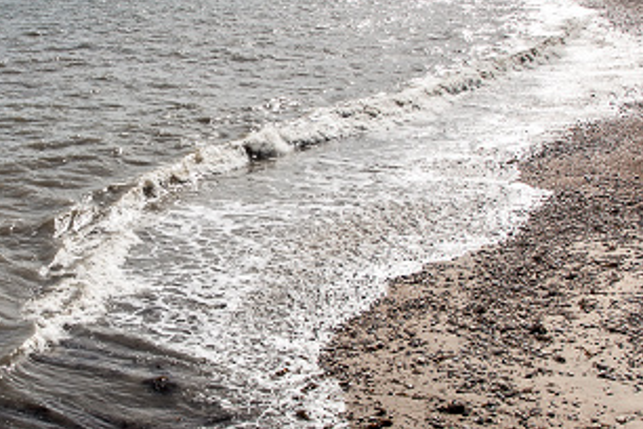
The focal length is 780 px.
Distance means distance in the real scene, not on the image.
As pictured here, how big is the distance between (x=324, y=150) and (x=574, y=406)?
12391 mm

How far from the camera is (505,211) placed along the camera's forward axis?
15004mm

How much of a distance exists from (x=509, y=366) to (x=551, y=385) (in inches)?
20.4

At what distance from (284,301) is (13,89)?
59.2ft

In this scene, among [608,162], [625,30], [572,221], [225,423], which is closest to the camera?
[225,423]

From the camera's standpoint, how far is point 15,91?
24698 mm

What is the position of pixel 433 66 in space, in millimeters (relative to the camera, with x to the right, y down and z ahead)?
(4430, -6115, 33241)

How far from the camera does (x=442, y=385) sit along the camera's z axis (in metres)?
8.87

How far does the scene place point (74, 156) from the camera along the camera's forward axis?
17621 millimetres

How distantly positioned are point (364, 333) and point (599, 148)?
11.1 metres

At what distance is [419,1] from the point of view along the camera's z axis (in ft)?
227

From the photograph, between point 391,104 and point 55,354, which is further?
point 391,104

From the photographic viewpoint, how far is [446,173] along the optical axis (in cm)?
1783

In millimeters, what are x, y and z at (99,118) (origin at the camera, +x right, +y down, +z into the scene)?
(-6350, -2757, 21523)

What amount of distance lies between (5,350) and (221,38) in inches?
1340

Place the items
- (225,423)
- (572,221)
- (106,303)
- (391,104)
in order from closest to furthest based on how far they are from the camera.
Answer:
(225,423) < (106,303) < (572,221) < (391,104)

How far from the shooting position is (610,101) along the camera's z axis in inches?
983

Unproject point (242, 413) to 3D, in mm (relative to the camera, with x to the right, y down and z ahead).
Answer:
(-855, 2103, 8292)

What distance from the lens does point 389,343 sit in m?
9.82

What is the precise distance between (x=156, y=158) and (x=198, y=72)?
13150 millimetres

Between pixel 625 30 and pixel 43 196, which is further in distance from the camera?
pixel 625 30

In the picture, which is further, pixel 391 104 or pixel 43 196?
pixel 391 104

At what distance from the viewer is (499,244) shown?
43.2ft
